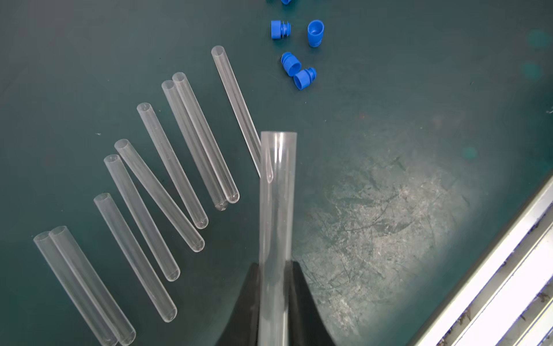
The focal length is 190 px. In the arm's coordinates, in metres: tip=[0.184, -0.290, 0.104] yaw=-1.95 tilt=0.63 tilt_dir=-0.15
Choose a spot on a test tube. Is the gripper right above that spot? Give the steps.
Test tube: at (210, 146)
Spot straight below the gripper: (275, 274)
Offset right in the picture ≈ -0.084 m
Offset up in the picture ≈ 0.089 m
Picture right, in the arm's axes = (cos(yaw), sin(yaw)) = (cos(-1.95), sin(-1.95)) = (-0.370, -0.929)
Picture up, in the arm's axes = (-sin(yaw), cos(yaw)) = (0.929, -0.370)
Move = offset right × picture right + offset up × picture up = -0.084 × (-0.370, -0.929) + 0.089 × (0.929, -0.370) = (0.114, 0.045) m
New position = tip + move = (0.184, -0.290) + (0.114, 0.045) = (0.298, -0.245) m
Length of the move = √(0.114² + 0.045²) = 0.123 m
Lined up (within 0.02 m)? 0.123 ≥ 0.02, so no
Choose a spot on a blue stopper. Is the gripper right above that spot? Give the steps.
Blue stopper: at (290, 63)
Spot straight below the gripper: (275, 274)
Offset right in the picture ≈ 0.005 m
Offset up in the picture ≈ 0.162 m
Picture right, in the arm's axes = (cos(yaw), sin(yaw)) = (cos(-1.95), sin(-1.95)) = (-0.370, -0.929)
Picture up, in the arm's axes = (-sin(yaw), cos(yaw)) = (0.929, -0.370)
Move = offset right × picture right + offset up × picture up = 0.005 × (-0.370, -0.929) + 0.162 × (0.929, -0.370) = (0.149, -0.065) m
New position = tip + move = (0.184, -0.290) + (0.149, -0.065) = (0.333, -0.355) m
Length of the move = √(0.149² + (-0.065)²) = 0.163 m
Lined up (within 0.02 m)? 0.163 ≥ 0.02, so no
